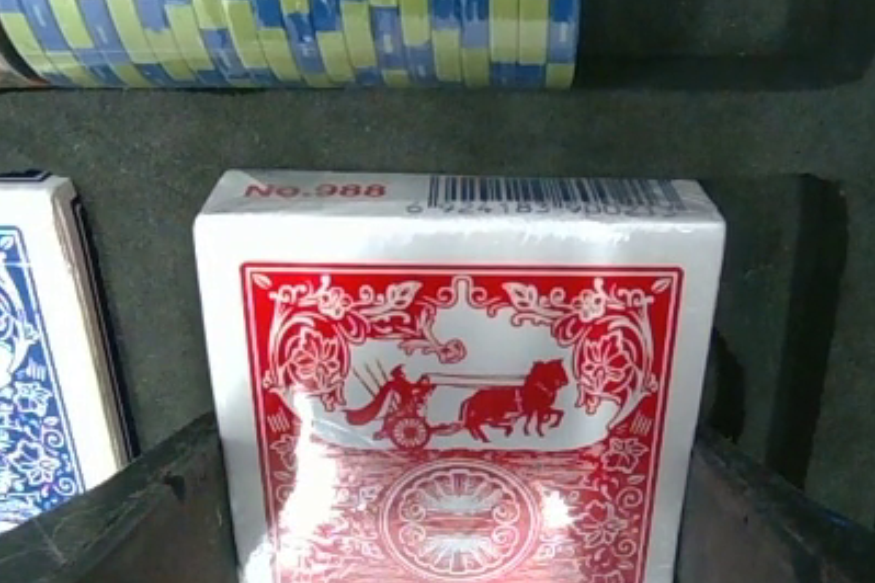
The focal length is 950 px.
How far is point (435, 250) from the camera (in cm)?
11.5
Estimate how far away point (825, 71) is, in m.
0.126
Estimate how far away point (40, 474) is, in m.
0.150
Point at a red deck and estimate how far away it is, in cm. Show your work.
Location: (459, 336)
Opposite edges: (227, 451), (690, 454)
Apparent span = √((690 − 227)² + (454 − 451)²) = 463 px
Actual span ≈ 6.2 cm
Distance from the camera = focal length × actual span ÷ apparent span = 950 × 6.2 ÷ 463 = 12.7 cm
